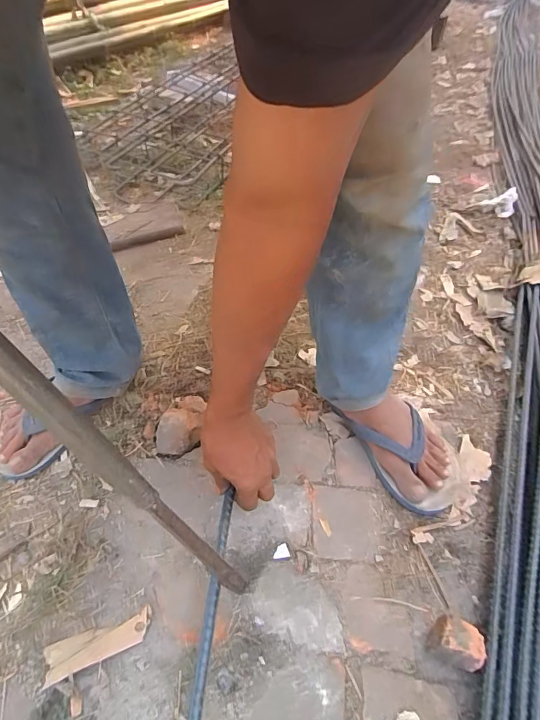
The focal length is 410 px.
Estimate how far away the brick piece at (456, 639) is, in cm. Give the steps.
Opposite edges: (429, 629), (486, 657)
Actual span ≈ 7.0 cm
Span in the image = √((486 − 429)² + (657 − 629)²) = 64 px
Distance = focal length × actual span / span in the image = 410 × 7.0 / 64 = 44.8 cm
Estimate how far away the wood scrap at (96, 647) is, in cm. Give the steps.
Opposite edges: (47, 667), (150, 617)
Actual span ≈ 12.6 cm
Span in the image = √((150 − 47)² + (667 − 617)²) = 114 px
Distance = focal length × actual span / span in the image = 410 × 12.6 / 114 = 45.3 cm
